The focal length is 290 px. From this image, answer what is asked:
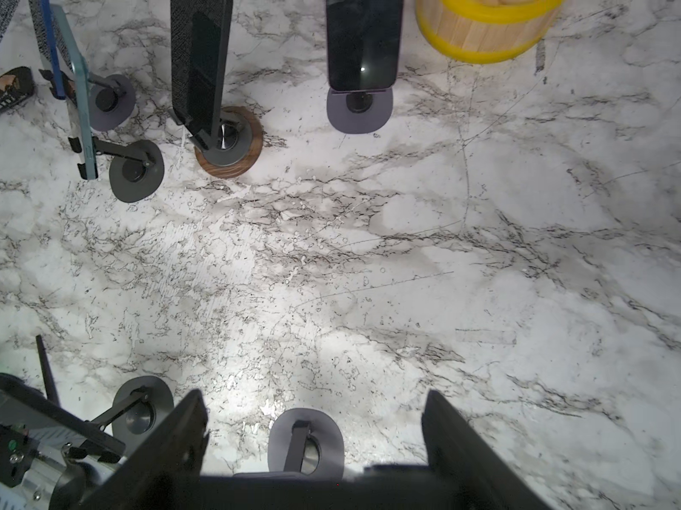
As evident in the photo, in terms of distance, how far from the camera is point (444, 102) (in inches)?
14.08

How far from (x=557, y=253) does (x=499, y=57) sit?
0.735ft

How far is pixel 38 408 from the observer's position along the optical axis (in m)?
0.187

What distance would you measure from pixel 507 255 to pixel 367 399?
0.209m

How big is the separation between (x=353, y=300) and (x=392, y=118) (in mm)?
216

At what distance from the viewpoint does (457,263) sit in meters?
0.328

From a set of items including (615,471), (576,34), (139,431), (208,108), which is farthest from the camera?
(576,34)

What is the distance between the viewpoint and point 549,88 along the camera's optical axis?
34.9 centimetres

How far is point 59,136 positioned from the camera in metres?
0.402

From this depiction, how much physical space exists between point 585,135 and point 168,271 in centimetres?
51.6

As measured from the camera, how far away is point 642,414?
11.62 inches

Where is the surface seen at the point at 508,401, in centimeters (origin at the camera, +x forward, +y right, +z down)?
(30.4, 16.7, 13.6)

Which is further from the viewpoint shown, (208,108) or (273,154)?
(273,154)

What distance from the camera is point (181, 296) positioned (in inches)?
13.70

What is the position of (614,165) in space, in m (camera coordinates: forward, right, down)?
(0.331, 0.294, -0.090)

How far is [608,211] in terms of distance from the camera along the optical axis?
324 mm

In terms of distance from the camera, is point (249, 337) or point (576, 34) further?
point (576, 34)
